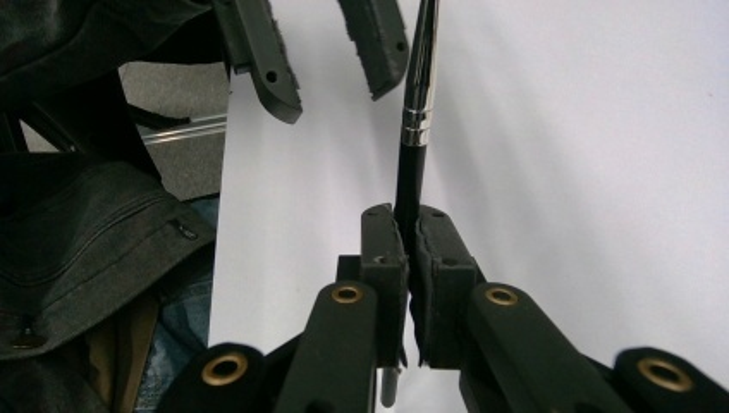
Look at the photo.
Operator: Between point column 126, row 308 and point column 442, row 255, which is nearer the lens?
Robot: point column 442, row 255
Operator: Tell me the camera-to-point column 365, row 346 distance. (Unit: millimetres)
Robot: 57
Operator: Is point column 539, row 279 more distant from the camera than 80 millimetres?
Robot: yep
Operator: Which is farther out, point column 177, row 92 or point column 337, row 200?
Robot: point column 177, row 92
